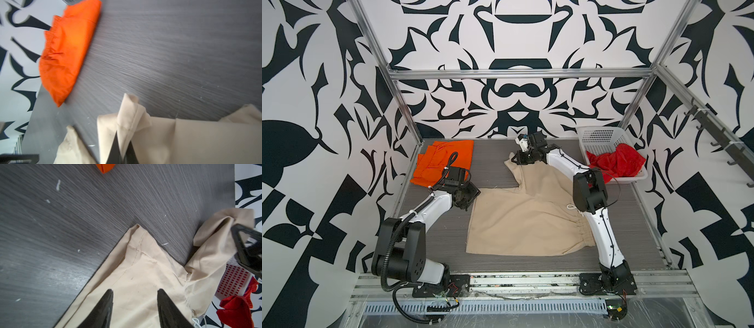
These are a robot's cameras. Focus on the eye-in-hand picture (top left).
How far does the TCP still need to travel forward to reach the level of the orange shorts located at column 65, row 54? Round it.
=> About 25 cm
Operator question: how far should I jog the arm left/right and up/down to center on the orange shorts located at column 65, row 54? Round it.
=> 19 cm left, 3 cm up
